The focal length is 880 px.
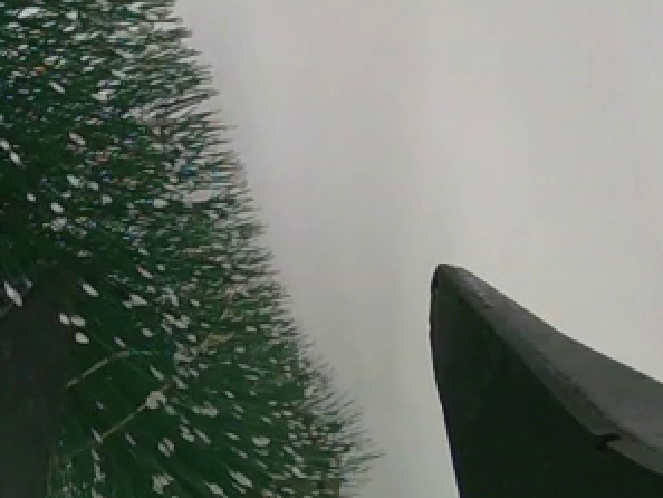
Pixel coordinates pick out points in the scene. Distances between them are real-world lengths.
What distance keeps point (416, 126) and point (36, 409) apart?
321 millimetres

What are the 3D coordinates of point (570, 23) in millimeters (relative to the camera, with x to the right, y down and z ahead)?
(114, -109, 424)

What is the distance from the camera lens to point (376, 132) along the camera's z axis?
43.0 cm

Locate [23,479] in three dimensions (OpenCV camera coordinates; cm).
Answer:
(-4.2, 3.1, 11.8)

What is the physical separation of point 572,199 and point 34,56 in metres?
0.294

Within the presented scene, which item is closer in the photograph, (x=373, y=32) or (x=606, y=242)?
(x=606, y=242)

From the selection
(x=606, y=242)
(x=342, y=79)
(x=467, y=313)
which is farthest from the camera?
(x=342, y=79)

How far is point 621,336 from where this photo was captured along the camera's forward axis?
1.196 feet

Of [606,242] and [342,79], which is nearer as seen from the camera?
[606,242]

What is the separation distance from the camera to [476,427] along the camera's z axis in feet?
0.406

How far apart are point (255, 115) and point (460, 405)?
33.8cm

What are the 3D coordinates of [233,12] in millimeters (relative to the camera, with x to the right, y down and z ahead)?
(-56, -134, 485)

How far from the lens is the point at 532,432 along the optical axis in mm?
99

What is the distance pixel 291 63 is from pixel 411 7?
0.069 meters

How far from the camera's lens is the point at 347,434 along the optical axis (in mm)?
378

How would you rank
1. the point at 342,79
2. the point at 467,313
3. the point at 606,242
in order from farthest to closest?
the point at 342,79 > the point at 606,242 > the point at 467,313

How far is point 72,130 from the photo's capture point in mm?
148

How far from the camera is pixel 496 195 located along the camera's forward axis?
40.1 centimetres

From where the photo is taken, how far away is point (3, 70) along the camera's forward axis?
0.138 meters

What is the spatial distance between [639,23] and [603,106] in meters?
0.047

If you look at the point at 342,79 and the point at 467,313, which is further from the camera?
the point at 342,79

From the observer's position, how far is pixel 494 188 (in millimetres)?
402

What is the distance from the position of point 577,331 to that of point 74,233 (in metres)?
0.264
